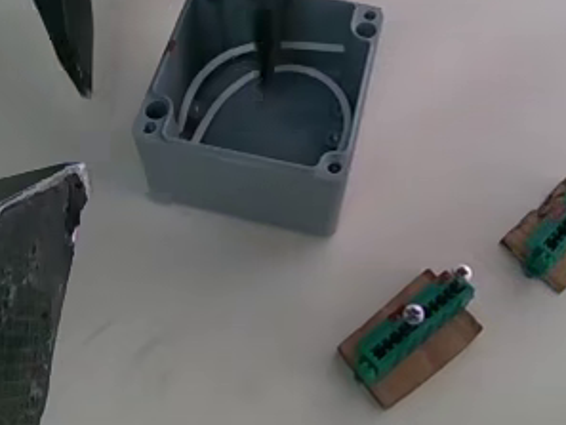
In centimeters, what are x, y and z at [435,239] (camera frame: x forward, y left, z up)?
(28.2, -5.7, -1.0)

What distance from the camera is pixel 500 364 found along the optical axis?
258 millimetres

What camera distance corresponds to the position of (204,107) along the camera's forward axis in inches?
11.02

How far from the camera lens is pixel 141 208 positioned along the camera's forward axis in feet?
0.944

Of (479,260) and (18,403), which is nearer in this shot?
(18,403)

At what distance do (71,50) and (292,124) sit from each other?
0.280 ft

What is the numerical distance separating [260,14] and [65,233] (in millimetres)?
177

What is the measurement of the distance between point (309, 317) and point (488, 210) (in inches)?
3.25

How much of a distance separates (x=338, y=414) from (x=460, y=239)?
0.081 m

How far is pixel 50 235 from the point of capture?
0.092 m

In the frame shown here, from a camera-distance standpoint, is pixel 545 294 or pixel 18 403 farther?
pixel 545 294

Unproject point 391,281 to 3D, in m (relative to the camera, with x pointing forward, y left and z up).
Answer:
(0.274, -0.039, -0.024)

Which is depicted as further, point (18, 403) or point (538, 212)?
point (538, 212)

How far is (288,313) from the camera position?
267 millimetres

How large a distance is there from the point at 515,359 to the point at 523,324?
0.013 m

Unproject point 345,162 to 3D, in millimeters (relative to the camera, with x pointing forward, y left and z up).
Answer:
(235, -20, 16)

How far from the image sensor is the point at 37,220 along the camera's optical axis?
8.7 cm

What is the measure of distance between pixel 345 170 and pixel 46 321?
0.154 metres

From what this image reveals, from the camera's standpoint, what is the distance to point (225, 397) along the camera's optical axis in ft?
0.831

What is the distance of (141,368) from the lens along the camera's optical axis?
258 mm

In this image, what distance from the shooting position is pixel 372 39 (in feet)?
0.846
